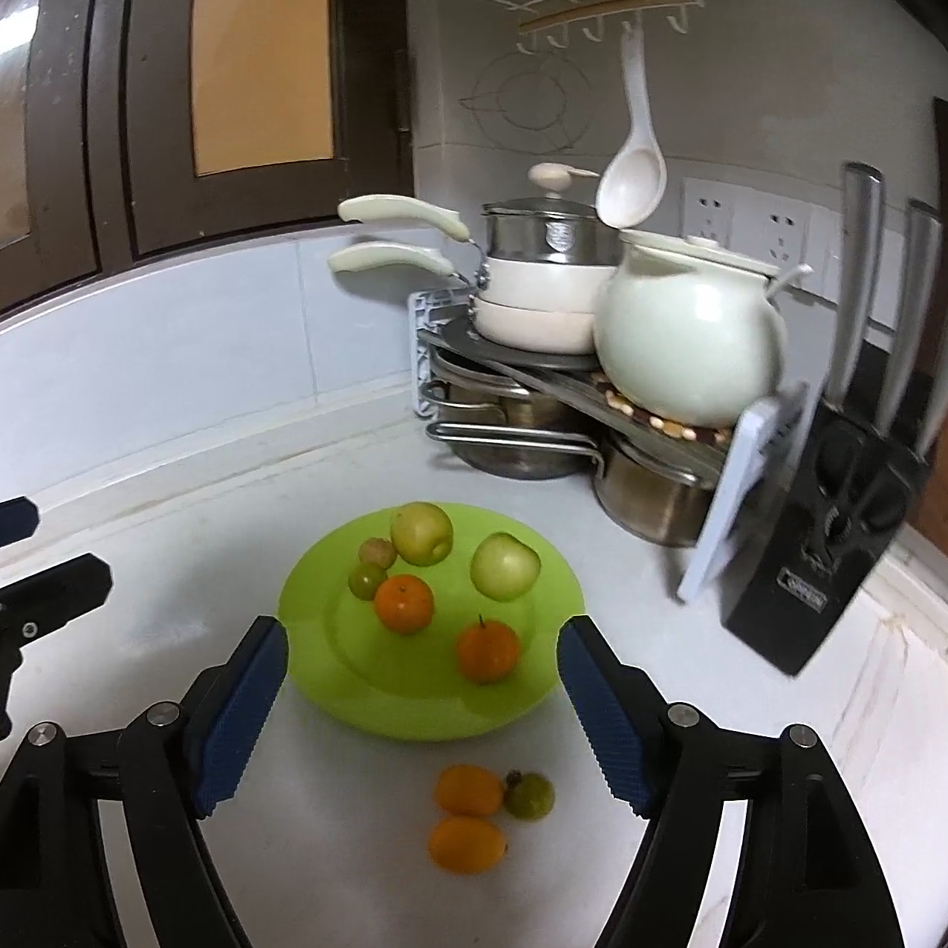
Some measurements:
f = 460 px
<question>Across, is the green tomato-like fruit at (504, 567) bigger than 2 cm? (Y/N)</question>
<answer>Y</answer>
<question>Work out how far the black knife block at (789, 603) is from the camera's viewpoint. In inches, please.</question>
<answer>roughly 9.5 in</answer>
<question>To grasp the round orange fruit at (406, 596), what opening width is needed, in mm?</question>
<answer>roughly 40 mm</answer>
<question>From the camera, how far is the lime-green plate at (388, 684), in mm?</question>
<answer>roughly 278 mm</answer>
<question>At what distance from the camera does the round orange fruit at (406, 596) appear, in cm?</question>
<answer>roughly 30.0 cm</answer>
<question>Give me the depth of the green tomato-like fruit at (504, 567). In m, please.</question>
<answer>roughly 0.314 m</answer>
